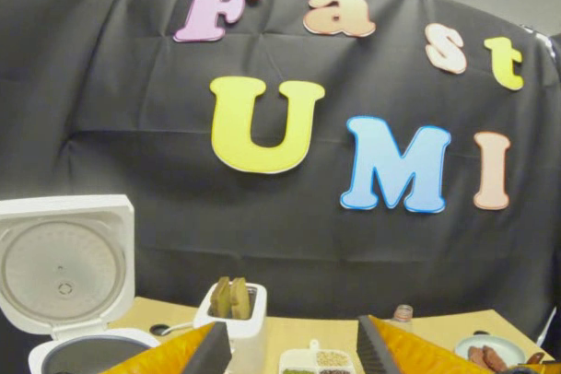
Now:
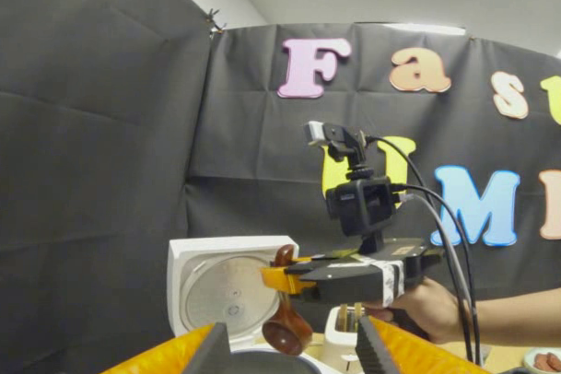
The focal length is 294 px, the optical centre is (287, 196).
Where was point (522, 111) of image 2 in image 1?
[459, 66]
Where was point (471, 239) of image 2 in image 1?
[389, 202]
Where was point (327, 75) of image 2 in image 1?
[231, 17]
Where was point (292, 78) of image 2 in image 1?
[191, 22]
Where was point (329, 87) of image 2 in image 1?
[231, 30]
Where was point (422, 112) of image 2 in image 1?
[337, 58]
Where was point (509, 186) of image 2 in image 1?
[438, 144]
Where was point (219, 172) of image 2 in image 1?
[102, 125]
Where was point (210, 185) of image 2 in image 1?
[97, 140]
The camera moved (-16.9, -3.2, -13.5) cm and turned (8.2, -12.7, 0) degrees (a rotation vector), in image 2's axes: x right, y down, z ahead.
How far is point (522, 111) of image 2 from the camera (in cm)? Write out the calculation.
In image 1: (459, 66)
Lens distortion: too large to triangulate
Depth ~ 91.9 cm
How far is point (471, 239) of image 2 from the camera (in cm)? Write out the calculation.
In image 1: (389, 202)
Lens distortion: too large to triangulate
Depth ~ 95.7 cm
